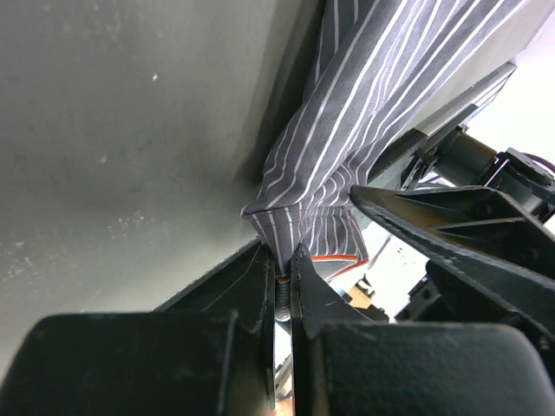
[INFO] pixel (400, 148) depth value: 35 centimeters
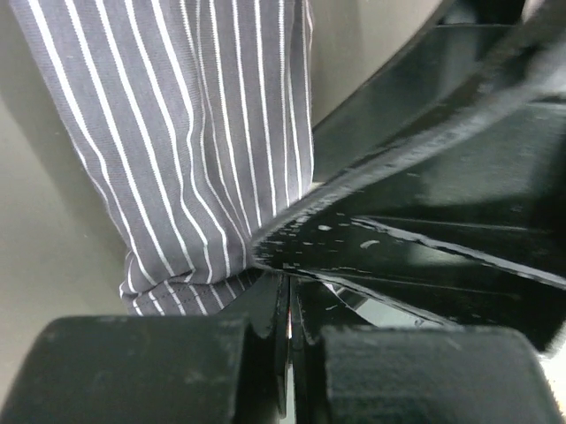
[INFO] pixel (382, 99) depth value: 13 centimeters
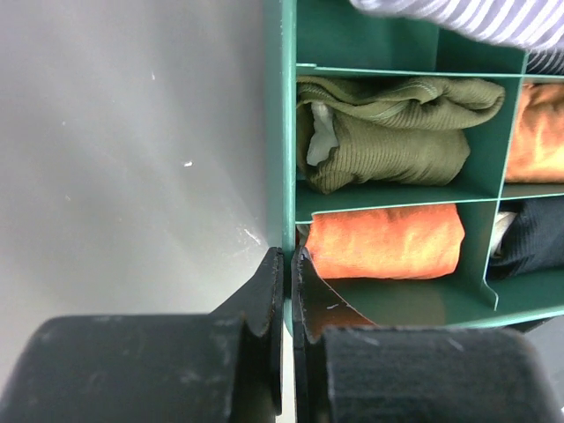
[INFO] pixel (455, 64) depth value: 19 centimeters
